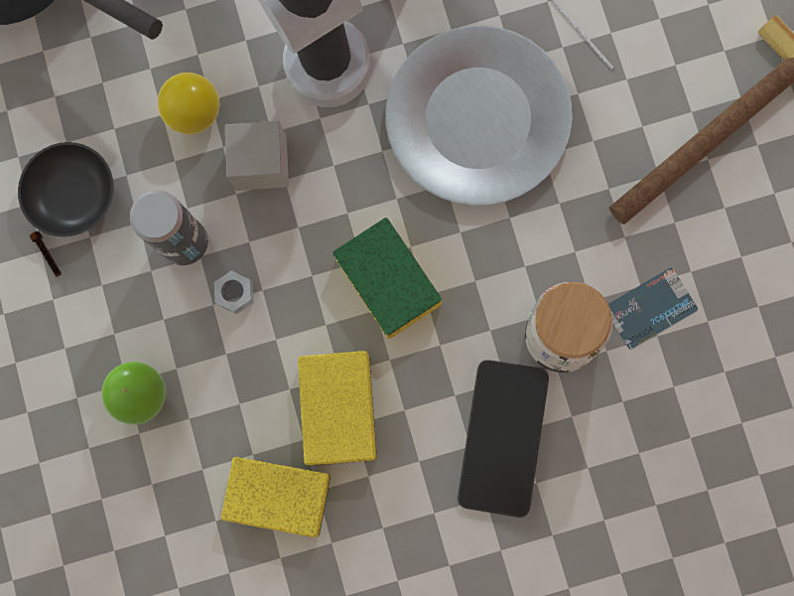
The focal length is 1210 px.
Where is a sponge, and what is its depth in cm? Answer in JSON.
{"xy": [336, 408], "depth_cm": 126.3}
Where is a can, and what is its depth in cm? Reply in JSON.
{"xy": [169, 227], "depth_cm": 119.6}
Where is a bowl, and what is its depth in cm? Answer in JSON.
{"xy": [66, 189], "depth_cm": 134.3}
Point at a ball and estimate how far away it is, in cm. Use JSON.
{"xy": [188, 103], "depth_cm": 128.8}
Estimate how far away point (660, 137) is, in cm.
132.3
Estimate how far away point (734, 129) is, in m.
1.30
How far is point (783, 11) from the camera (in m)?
1.34
